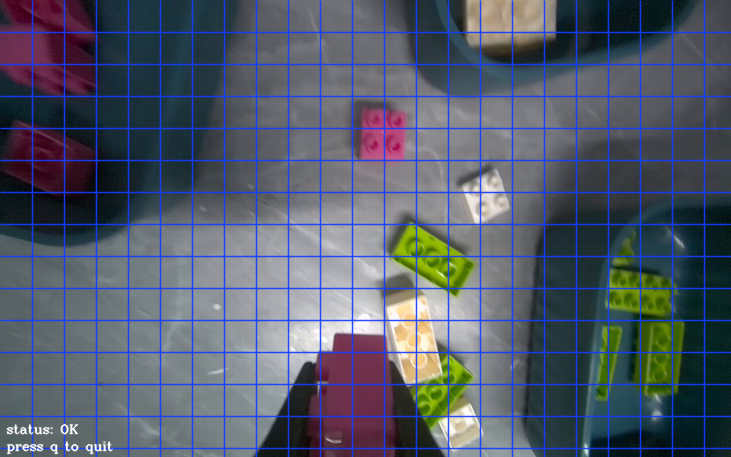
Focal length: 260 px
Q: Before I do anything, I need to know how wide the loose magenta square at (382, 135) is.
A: 33 millimeters
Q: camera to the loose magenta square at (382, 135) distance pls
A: 183 millimeters
